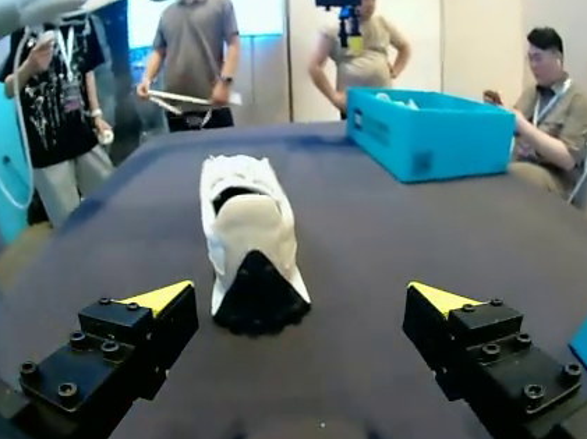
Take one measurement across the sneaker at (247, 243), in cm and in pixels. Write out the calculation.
Physical size ≈ 7.7 cm
Edge pixels: (206, 248), (296, 238)
Apparent size = √((296 - 206)² + (248 - 238)²) = 91 px
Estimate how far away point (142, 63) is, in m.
1.93
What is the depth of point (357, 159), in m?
0.66
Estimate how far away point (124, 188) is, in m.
0.54
